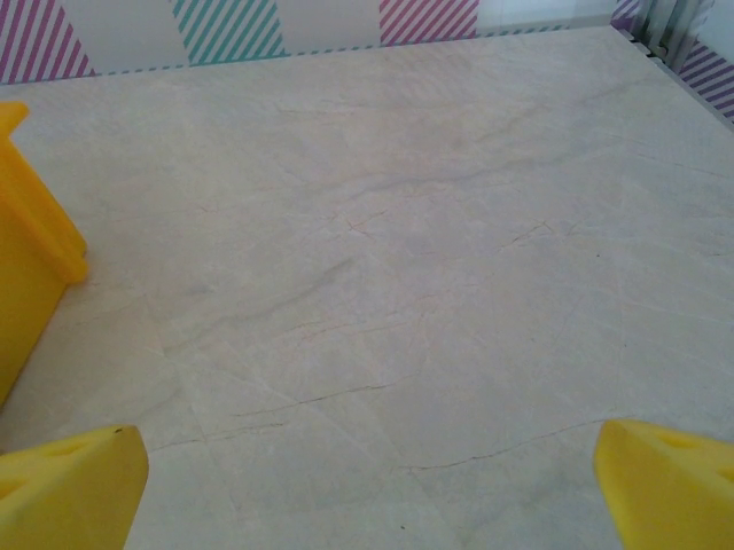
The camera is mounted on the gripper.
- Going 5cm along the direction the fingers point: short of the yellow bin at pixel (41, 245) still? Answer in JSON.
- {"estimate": true}
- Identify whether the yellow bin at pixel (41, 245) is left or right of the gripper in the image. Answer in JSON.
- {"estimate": "left"}
